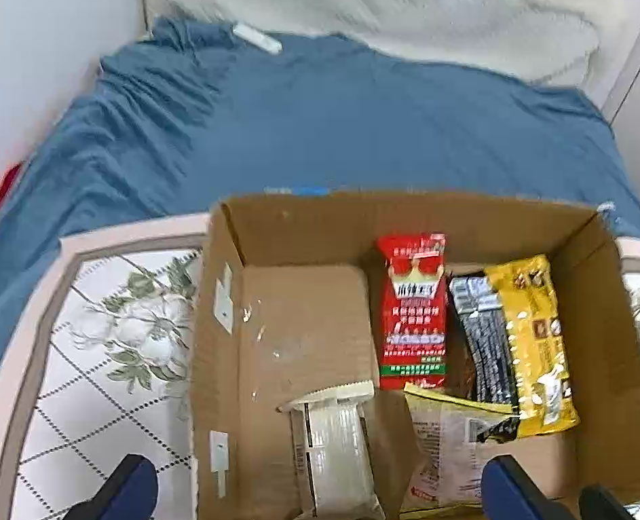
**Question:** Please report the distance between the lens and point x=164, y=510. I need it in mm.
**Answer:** 267mm

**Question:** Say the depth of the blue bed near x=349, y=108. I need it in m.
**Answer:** 0.924m

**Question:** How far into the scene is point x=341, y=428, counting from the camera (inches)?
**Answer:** 11.6in

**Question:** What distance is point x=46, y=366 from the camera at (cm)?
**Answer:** 31.8cm

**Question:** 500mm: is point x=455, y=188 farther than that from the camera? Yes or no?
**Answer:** yes

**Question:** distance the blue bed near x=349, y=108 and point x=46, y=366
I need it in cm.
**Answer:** 81.2cm

